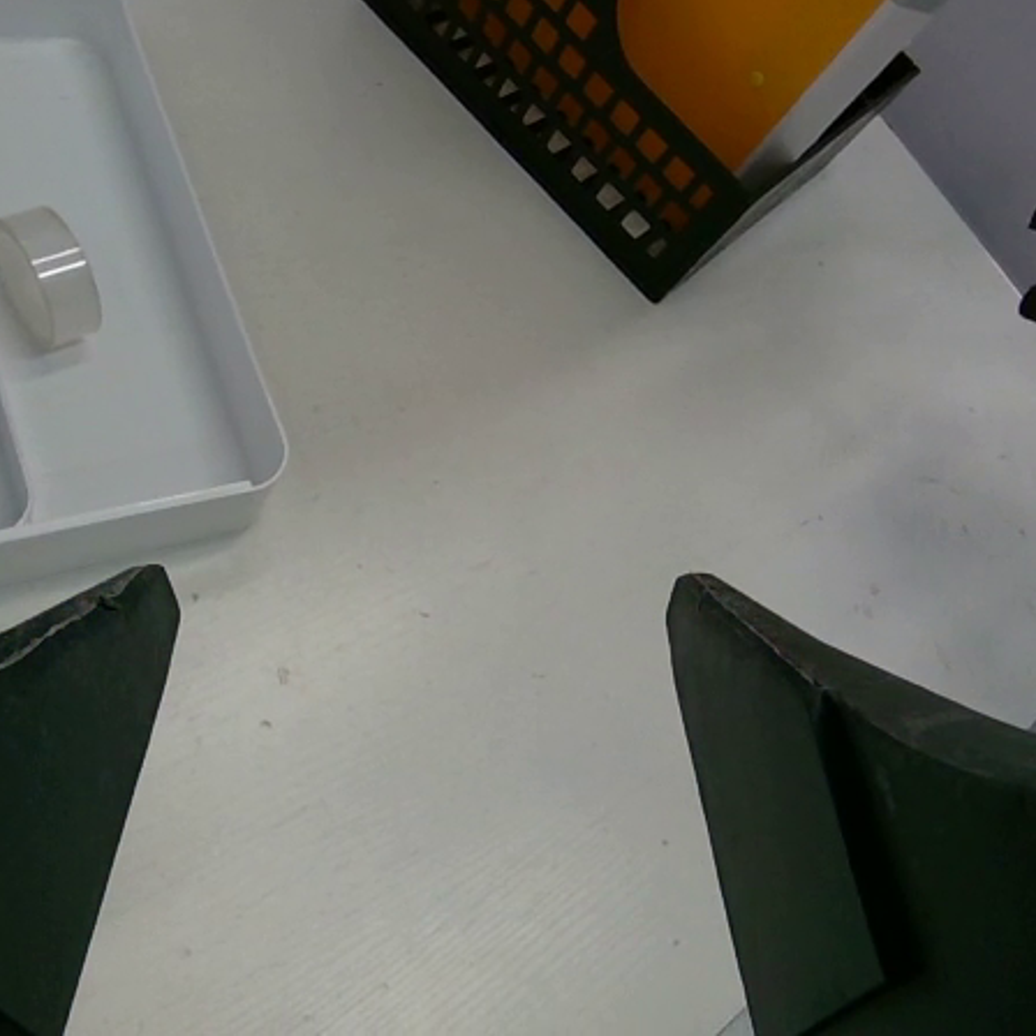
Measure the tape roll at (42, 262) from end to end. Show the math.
Physical size ≈ 5.0 cm
Opposite edges: (25, 212), (69, 344)
Size in the image = √((69 − 25)² + (344 − 212)²) = 139 px
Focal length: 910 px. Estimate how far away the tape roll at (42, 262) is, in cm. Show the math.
Distance = focal length × physical size ÷ size in the image = 910 × 5.0 ÷ 139 = 32.7 cm
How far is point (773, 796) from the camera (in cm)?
10.1
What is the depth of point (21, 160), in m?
0.397
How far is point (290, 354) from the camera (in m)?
0.412
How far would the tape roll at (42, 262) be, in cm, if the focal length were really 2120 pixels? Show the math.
Distance = focal length × physical size ÷ size in the image = 2120 × 5.0 ÷ 139 = 76.3 cm
